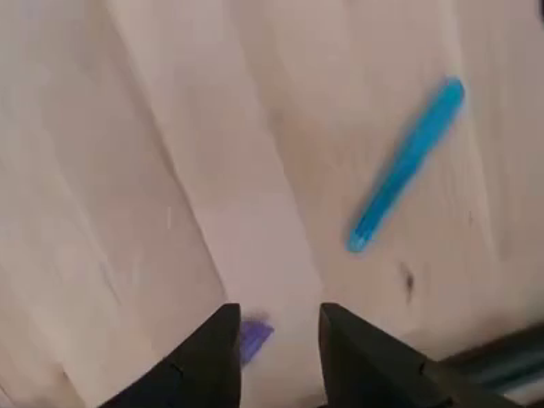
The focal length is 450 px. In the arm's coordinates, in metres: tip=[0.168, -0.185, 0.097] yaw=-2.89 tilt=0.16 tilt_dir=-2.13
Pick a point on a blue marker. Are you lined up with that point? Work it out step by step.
Blue marker: pixel (434, 123)
Spot straight below the gripper: (239, 236)
Gap right in the image ≈ 0.091 m
Gap up in the image ≈ 0.052 m
Image right, in the arm's axes = (cos(yaw), sin(yaw)) = (cos(-2.89), sin(-2.89)) = (-0.969, -0.249)
Image up, in the arm's axes = (-sin(yaw), cos(yaw)) = (0.249, -0.969)
Move = gap right × image right + gap up × image up = 0.091 × (-0.969, -0.249) + 0.052 × (0.249, -0.969) = (-0.075, -0.073) m
New position = tip + move = (0.168, -0.185) + (-0.075, -0.073) = (0.093, -0.258) m
Length of the move = √((-0.075)² + (-0.073)²) = 0.105 m
Lined up (within 0.02 m)? 0.105 ≥ 0.02, so no
